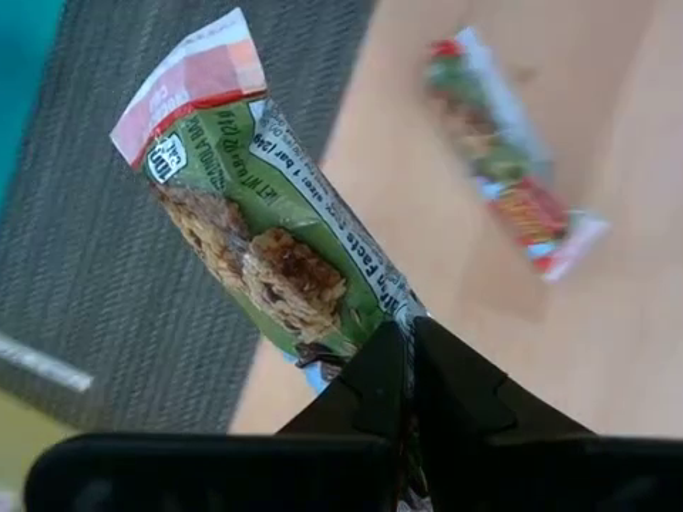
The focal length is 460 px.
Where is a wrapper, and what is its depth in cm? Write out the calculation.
Position in the image: (557, 232)
Endpoints: (434, 46), (577, 260)
Size in pixels = sqrt((577 - 434)**2 + (260 - 46)**2) = 257 px
True size ~ 15.1 cm
Distance from the camera = focal length * true size / size in pixels = 460 * 15.1 / 257 = 27.0 cm
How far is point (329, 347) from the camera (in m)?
0.108
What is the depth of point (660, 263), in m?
0.260
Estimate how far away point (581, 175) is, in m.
0.265
